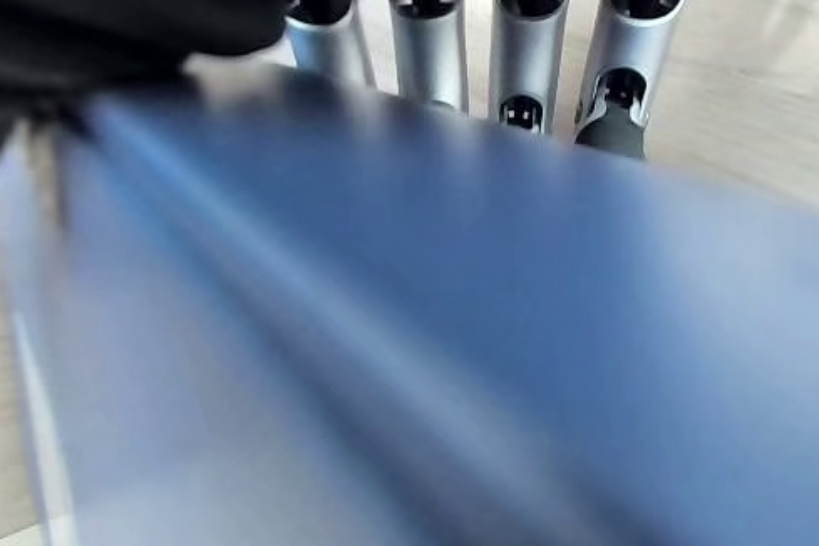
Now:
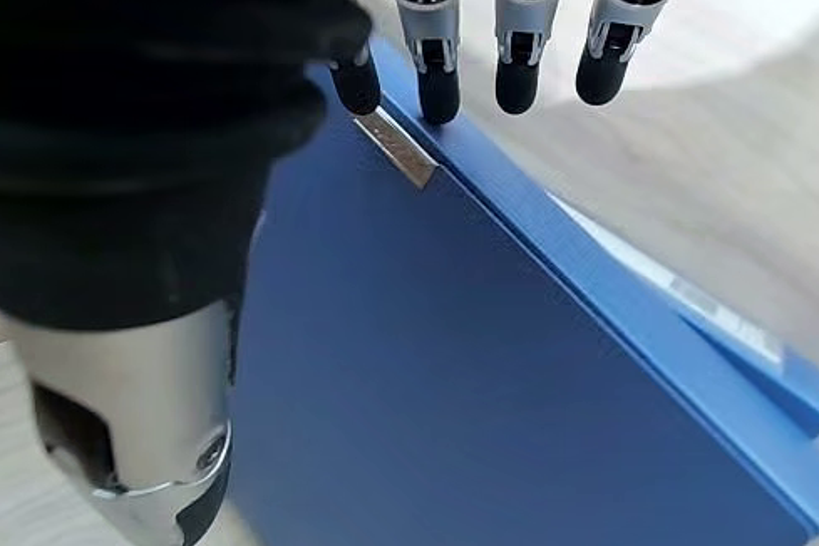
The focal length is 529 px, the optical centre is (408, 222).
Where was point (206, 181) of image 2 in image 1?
on the gripper
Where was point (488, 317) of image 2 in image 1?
out of view
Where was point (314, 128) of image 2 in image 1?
on the gripper
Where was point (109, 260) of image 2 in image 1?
on the gripper
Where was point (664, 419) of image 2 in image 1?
out of view
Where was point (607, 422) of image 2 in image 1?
out of view
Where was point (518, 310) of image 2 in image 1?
out of view
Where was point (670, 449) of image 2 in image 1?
out of view
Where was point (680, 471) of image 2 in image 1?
out of view
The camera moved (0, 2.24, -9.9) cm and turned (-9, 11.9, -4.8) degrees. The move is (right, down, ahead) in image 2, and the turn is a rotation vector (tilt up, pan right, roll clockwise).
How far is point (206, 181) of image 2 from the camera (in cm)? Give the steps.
Match in image 1: it moves with the camera, so can't triangulate
Estimated depth ≈ 5.4 cm
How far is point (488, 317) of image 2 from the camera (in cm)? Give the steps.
Match in image 1: out of view, so can't triangulate
Estimated depth ≈ 15.2 cm
